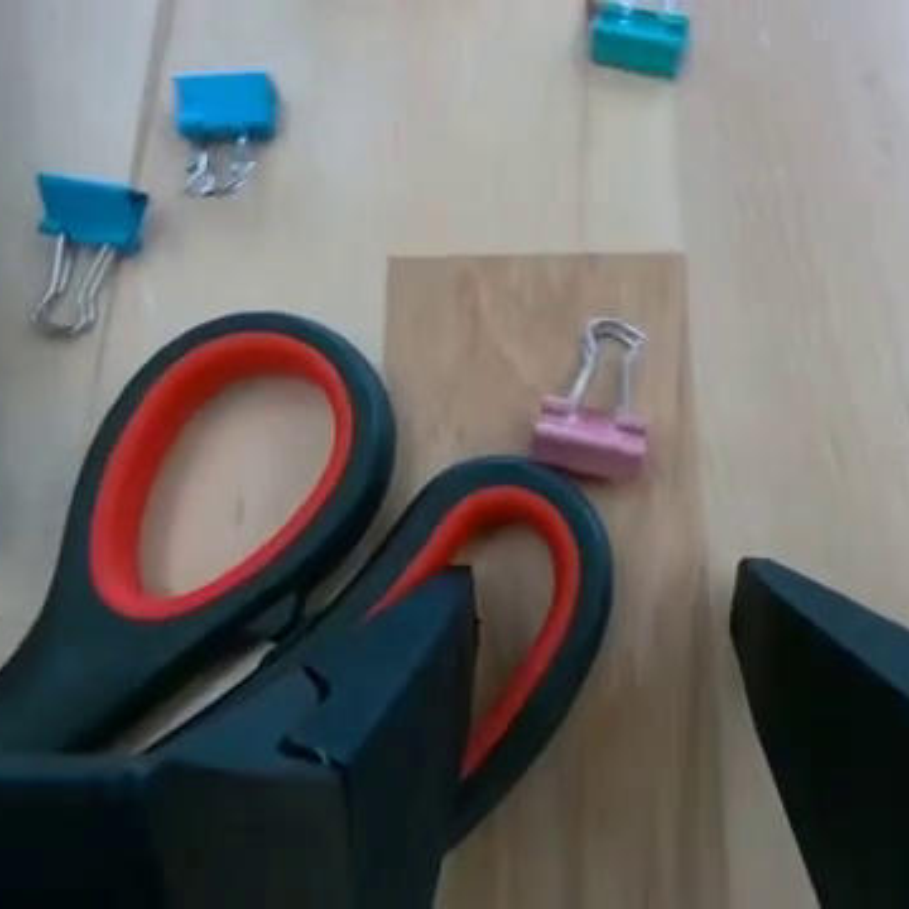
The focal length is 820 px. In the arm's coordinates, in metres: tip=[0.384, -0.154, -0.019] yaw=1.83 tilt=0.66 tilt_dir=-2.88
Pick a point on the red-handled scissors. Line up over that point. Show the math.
Red-handled scissors: pixel (263, 541)
Spot straight below the gripper: (608, 603)
Gap right in the picture ≈ -0.048 m
Gap up in the picture ≈ 0.009 m
Picture right, in the arm's axes = (cos(yaw), sin(yaw)) = (cos(1.83), sin(1.83)) = (-0.256, 0.967)
Picture up, in the arm's axes = (-sin(yaw), cos(yaw)) = (-0.967, -0.256)
Move = gap right × picture right + gap up × picture up = -0.048 × (-0.256, 0.967) + 0.009 × (-0.967, -0.256) = (0.004, -0.049) m
Goal = tip + move = (0.384, -0.154) + (0.004, -0.049) = (0.388, -0.203) m
Length of the move = √(0.004² + (-0.049)²) = 0.049 m
Lined up already (within 0.02 m)? 0.049 ≥ 0.02, so no
